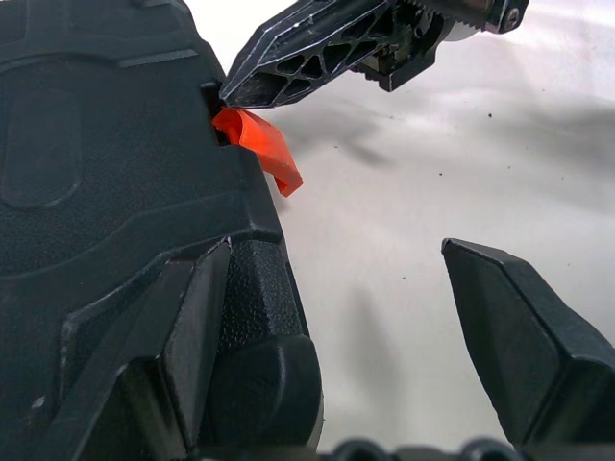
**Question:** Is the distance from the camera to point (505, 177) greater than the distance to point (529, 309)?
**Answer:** Yes

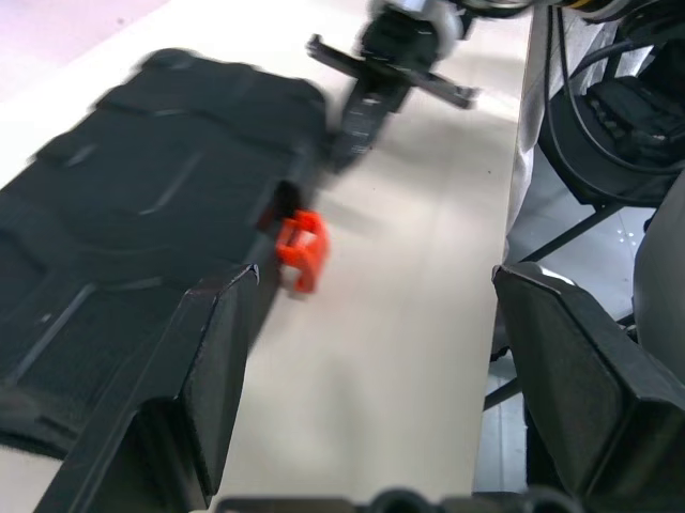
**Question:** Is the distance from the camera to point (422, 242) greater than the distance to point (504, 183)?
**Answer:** No

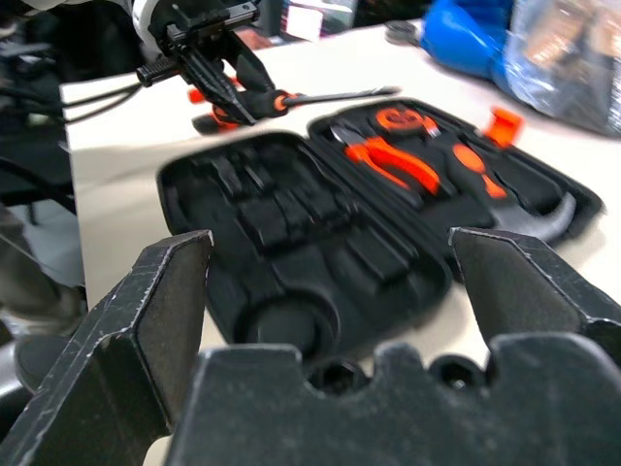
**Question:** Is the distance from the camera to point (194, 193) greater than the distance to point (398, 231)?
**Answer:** Yes

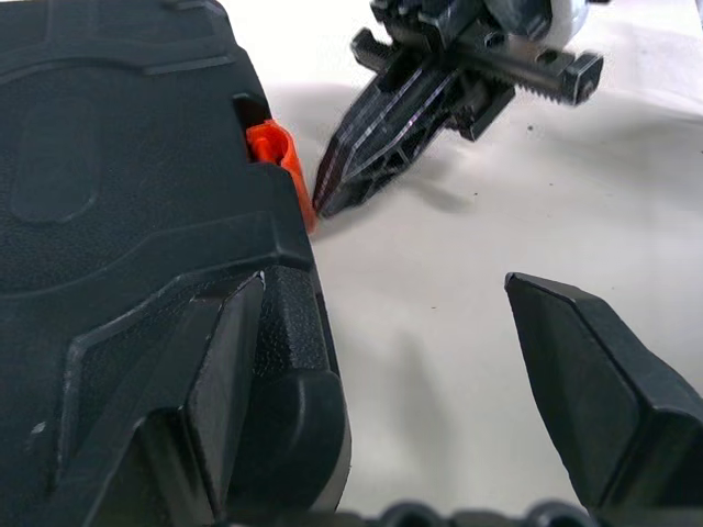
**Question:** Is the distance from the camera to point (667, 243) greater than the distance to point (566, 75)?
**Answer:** Yes

